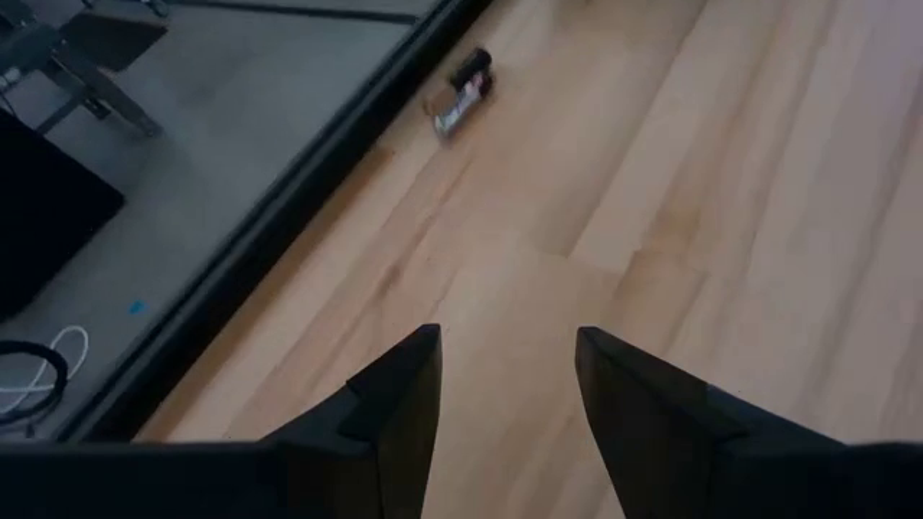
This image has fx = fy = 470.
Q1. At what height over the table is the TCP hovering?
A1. I'd estimate 59 millimeters.

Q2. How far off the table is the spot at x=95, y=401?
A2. It's 18 millimeters up.

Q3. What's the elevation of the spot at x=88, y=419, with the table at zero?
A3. It's 17 millimeters up.

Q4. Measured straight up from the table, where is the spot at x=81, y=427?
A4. It's 18 millimeters up.

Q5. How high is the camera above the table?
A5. The camera is at 160 millimeters.

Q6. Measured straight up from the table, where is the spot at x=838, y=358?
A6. It's 0 millimeters up.

